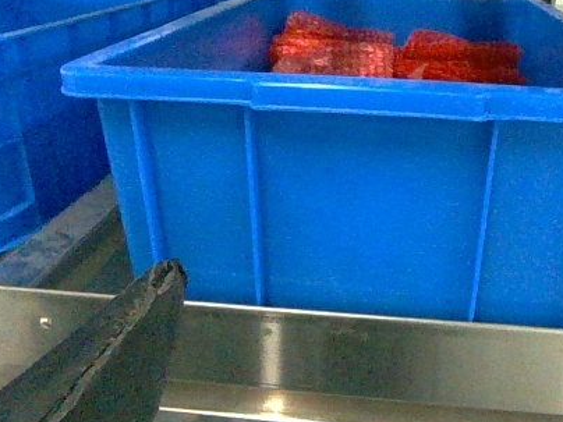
the blue bin at (339, 194) horizontal side vs hand = left
forward gap from the jaw tips along the gripper's pointing direction to the blue bin at (339, 194) (metres) = 0.198
